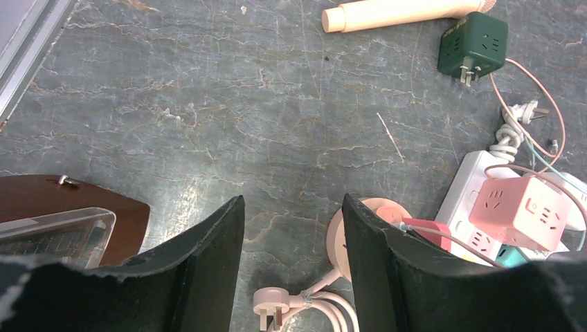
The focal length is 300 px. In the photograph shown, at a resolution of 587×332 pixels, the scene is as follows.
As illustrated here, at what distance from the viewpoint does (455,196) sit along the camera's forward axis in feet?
1.180

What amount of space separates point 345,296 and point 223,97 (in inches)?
10.37

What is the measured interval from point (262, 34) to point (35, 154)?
263 mm

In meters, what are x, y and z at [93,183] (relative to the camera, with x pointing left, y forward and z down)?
(0.204, 0.295, 0.016)

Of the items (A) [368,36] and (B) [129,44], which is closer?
(B) [129,44]

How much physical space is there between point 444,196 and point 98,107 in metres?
0.409

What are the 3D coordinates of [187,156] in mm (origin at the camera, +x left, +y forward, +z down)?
(117, 317, -11)

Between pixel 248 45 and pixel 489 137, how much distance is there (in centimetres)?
34.0

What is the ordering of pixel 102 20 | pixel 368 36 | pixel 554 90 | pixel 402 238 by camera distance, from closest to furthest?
pixel 402 238 < pixel 102 20 < pixel 368 36 < pixel 554 90

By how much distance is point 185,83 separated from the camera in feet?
1.063

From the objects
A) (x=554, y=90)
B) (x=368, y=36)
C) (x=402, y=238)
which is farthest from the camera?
(x=554, y=90)

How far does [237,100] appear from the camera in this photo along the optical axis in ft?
1.099

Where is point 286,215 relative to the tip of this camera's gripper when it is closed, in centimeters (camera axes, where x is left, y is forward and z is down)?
(1.2, 18.5, 3.5)

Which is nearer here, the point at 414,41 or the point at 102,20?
the point at 102,20

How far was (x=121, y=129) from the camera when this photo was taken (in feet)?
1.001

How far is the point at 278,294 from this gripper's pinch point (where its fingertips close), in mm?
182

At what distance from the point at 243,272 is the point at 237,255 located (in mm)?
208

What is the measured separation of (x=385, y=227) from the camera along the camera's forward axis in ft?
0.338

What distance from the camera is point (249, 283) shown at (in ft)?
1.045

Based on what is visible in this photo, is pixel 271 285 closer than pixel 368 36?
Yes

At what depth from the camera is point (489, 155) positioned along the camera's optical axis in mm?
365

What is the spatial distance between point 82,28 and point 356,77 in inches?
11.99

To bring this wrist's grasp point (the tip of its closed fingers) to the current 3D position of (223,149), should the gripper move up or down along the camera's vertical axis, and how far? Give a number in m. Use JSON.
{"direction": "up", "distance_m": 0.037}

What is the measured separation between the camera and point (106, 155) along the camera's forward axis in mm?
300

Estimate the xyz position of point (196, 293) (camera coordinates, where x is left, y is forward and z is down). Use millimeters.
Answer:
(26, 75, 32)

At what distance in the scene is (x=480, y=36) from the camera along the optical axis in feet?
1.140

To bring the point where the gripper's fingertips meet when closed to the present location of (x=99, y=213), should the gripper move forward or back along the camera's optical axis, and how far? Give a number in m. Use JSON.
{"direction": "forward", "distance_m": 0.076}
